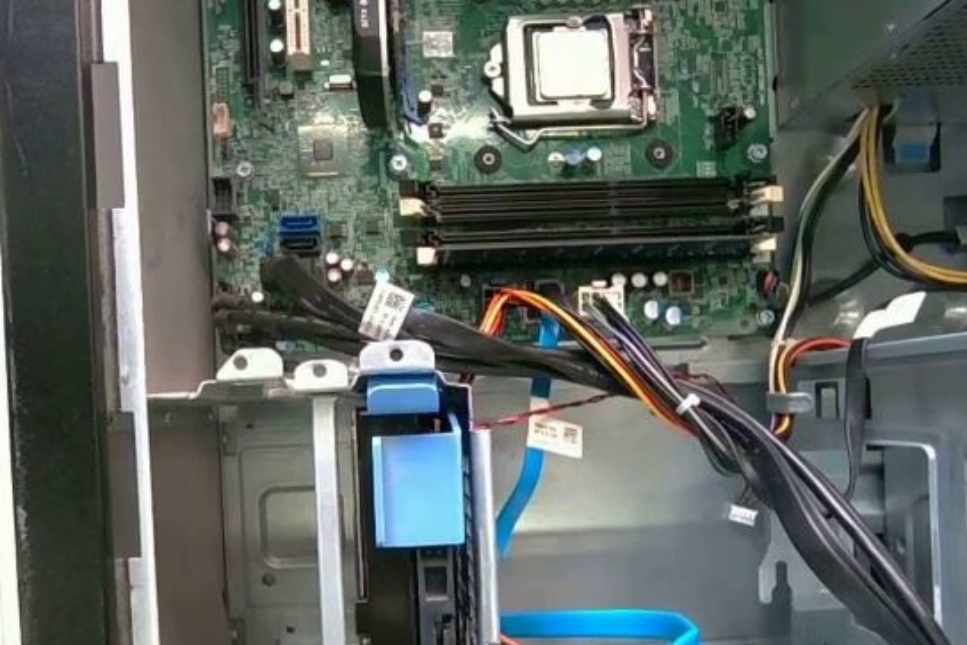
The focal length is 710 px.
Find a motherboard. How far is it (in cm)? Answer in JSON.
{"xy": [447, 139], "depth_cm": 30.4}
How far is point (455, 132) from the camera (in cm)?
30.4
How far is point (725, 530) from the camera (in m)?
0.327
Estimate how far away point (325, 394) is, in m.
0.167
